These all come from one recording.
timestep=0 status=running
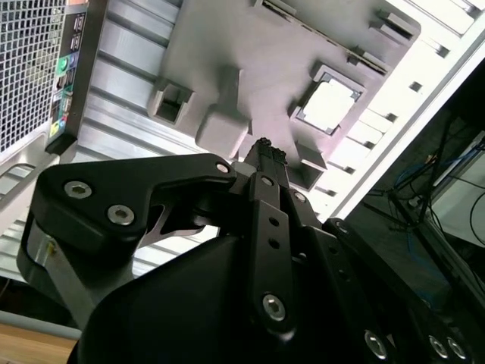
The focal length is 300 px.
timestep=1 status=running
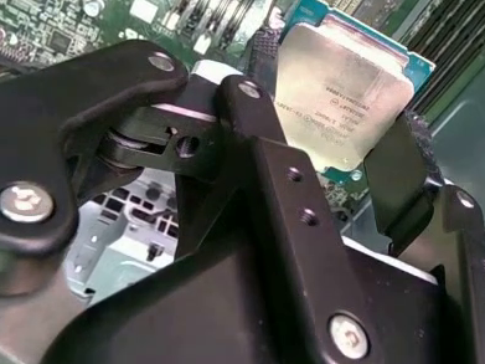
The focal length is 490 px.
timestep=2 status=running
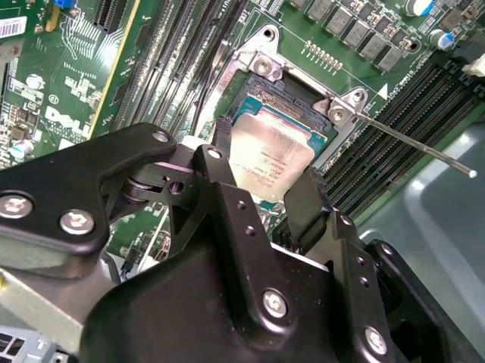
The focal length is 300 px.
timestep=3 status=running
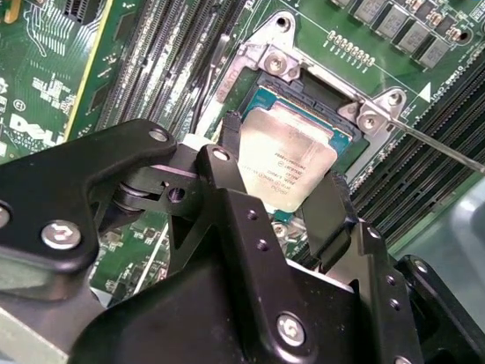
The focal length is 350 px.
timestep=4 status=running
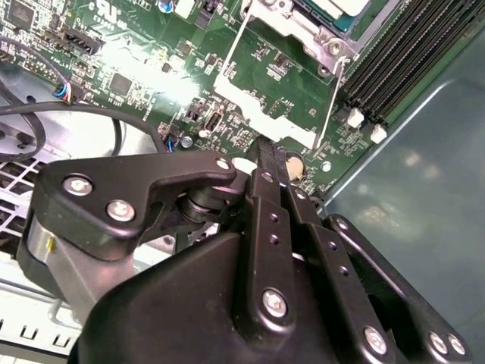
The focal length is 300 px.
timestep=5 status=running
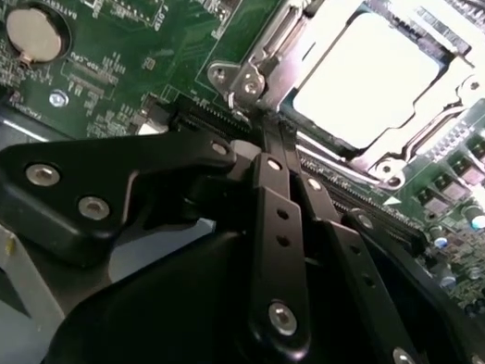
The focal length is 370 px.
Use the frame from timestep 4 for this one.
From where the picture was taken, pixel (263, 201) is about 0.100 m away.
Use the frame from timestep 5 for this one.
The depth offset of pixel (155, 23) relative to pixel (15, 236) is 0.062 m.
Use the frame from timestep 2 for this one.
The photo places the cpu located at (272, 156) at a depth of 0.147 m.
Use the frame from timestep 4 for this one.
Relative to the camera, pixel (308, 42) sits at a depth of 0.163 m.
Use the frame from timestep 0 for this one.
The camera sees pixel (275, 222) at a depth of 0.096 m.
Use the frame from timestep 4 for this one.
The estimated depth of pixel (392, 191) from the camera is 0.181 m.
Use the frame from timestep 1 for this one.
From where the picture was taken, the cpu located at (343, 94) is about 0.141 m away.
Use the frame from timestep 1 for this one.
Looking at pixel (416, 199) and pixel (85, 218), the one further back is pixel (85, 218).
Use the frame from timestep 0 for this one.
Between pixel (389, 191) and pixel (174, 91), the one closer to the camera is pixel (174, 91).
